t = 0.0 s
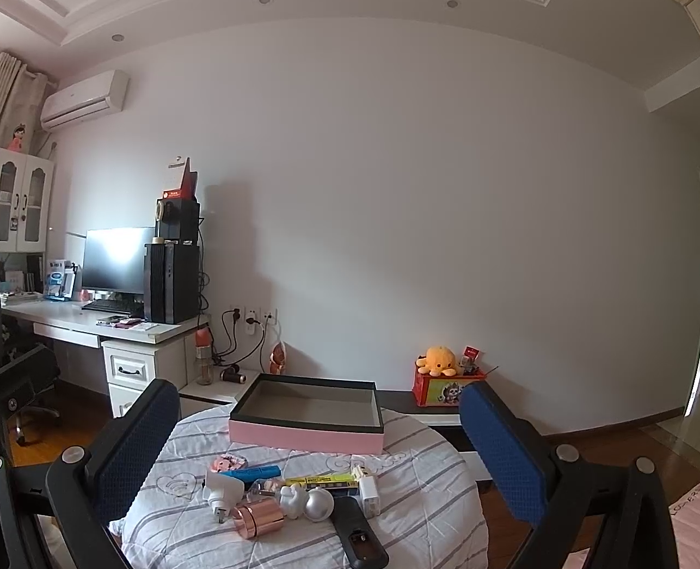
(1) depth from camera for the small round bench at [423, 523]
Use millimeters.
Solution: Approximately 357 mm.
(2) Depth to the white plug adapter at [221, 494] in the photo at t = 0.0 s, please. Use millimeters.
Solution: Roughly 357 mm.
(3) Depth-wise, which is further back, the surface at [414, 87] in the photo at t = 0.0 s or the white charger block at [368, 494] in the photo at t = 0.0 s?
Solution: The surface at [414, 87] in the photo at t = 0.0 s, by depth.
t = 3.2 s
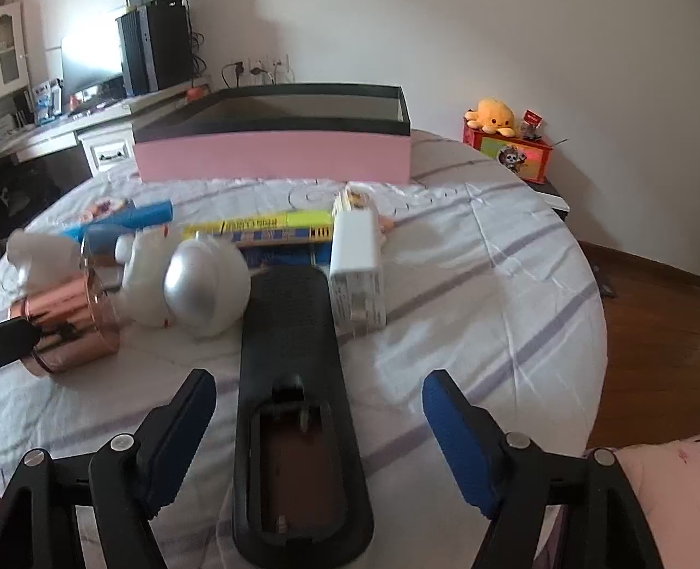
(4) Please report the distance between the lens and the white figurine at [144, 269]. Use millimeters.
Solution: Looks like 131 mm.
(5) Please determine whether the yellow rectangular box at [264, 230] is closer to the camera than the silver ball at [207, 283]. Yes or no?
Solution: No
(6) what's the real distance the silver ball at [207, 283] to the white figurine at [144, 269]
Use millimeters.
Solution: I'd say 32 mm.
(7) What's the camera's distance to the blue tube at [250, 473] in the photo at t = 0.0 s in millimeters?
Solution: Looks like 416 mm.
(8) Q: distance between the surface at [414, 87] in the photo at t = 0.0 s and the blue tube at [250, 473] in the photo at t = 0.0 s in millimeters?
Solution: Somewhere around 1892 mm.
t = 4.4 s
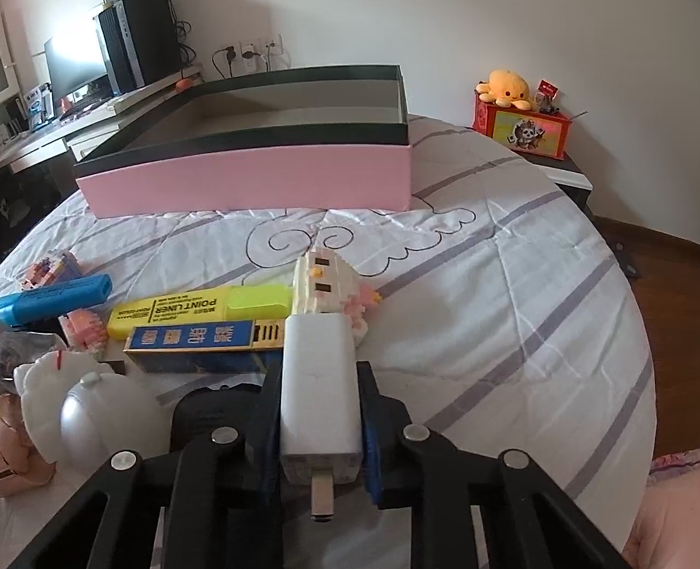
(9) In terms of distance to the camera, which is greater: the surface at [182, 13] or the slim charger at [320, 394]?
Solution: The more distant is the surface at [182, 13].
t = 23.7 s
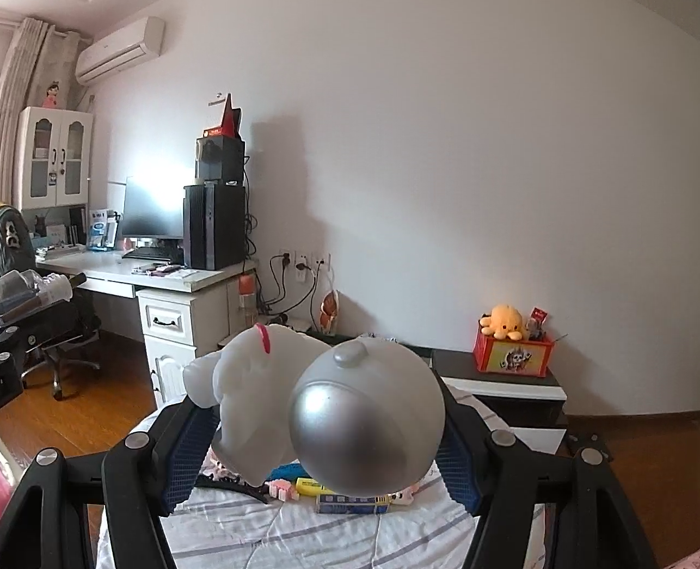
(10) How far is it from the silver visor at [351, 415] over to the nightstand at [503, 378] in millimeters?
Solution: Looks like 1365 mm.
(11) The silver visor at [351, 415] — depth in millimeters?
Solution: I'd estimate 76 mm.
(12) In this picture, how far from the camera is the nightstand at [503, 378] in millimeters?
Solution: Roughly 1235 mm from the viewpoint.
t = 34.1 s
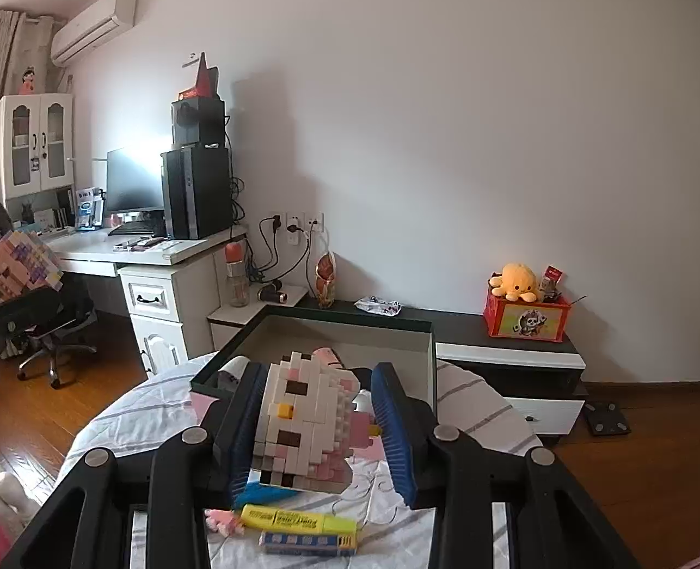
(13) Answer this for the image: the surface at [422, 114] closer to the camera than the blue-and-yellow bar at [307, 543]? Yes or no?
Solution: No
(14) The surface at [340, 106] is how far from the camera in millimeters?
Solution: I'd say 1240 mm.
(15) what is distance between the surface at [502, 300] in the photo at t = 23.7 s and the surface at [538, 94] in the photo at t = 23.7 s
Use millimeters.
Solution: About 1000 mm, straight-line.
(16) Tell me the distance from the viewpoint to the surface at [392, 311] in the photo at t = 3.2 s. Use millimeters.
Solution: 166 mm from the camera.
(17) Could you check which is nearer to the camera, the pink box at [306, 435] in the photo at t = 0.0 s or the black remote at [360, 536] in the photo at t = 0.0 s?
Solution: Should be the black remote.
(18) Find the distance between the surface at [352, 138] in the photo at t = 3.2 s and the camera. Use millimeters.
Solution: 260 mm, roughly.
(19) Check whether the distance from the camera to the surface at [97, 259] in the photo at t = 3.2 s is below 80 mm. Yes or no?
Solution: No
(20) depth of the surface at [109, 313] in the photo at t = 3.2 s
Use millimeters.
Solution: Looks like 139 mm.
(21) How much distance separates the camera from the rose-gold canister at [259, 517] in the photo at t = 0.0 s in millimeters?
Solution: Maybe 319 mm.
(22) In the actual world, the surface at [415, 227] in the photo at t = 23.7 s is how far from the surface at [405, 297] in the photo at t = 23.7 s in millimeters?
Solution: Straight line: 315 mm.
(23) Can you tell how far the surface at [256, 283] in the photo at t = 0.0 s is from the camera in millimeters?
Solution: It's about 1656 mm away.
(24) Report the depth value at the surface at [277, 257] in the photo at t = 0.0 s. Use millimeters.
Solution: It's about 1650 mm away.
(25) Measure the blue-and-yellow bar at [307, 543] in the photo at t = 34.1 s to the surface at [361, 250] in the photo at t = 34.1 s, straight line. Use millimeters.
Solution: It comes to 1258 mm.
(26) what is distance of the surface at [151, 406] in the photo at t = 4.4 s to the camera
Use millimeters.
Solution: That's 95 mm.
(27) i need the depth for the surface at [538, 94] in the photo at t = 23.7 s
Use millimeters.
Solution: The depth is 1208 mm.
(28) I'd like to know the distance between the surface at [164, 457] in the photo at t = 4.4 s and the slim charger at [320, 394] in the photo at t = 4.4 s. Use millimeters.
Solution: I get 46 mm.
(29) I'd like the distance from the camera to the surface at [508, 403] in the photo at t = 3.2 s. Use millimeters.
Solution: Its depth is about 126 mm.
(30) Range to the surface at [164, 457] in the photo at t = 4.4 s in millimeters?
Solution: 66 mm.
